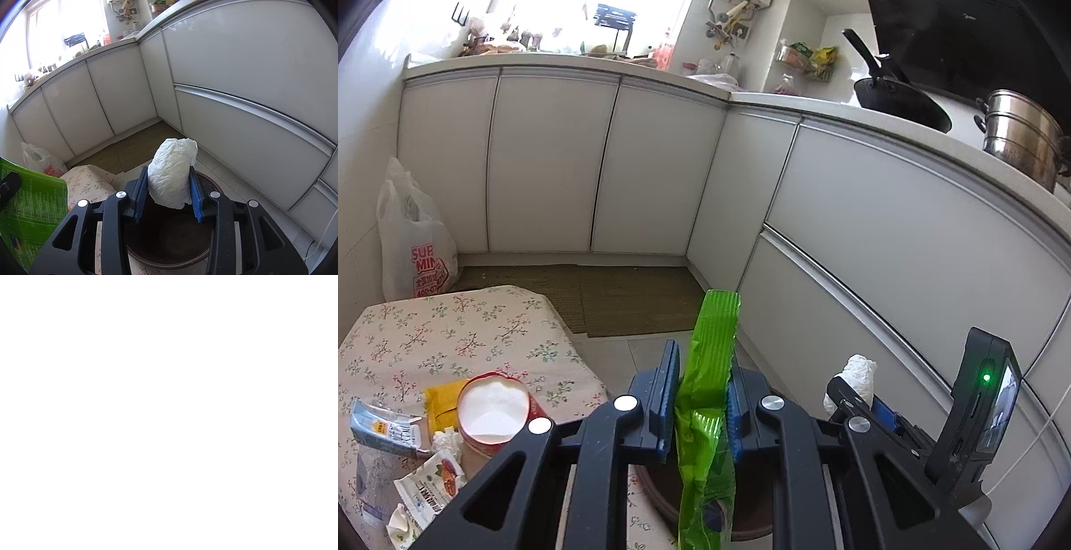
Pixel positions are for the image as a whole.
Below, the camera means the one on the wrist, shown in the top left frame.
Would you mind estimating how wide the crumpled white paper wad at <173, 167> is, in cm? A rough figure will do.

3 centimetres

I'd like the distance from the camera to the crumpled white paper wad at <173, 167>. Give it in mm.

101 millimetres

